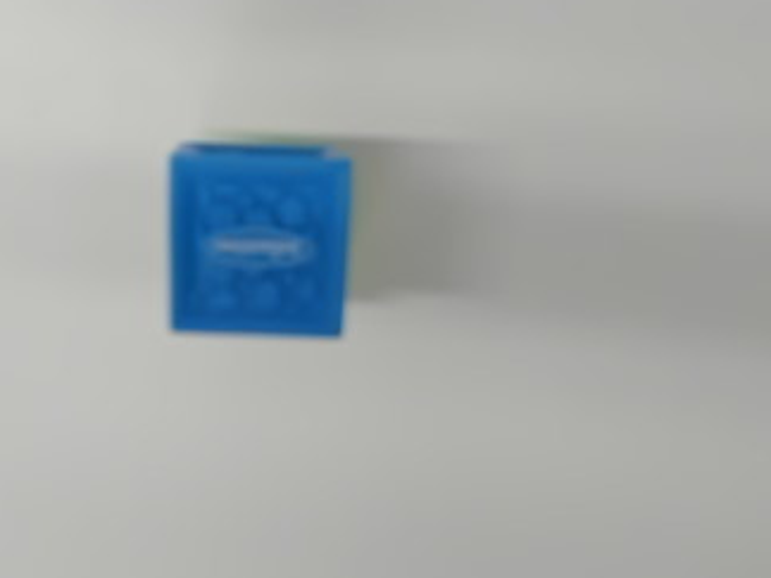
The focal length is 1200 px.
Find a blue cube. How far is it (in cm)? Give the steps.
Position in the image: (260, 212)
Endpoints: (257, 330), (262, 145)
Apparent size = sqrt((262 - 257)**2 + (330 - 145)**2) = 185 px
Real size ~ 5.5 cm
Depth = focal length * real size / apparent size = 1200 * 5.5 / 185 = 35.7 cm
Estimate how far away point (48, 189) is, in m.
0.458
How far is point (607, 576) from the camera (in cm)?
50.0
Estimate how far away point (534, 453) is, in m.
0.486
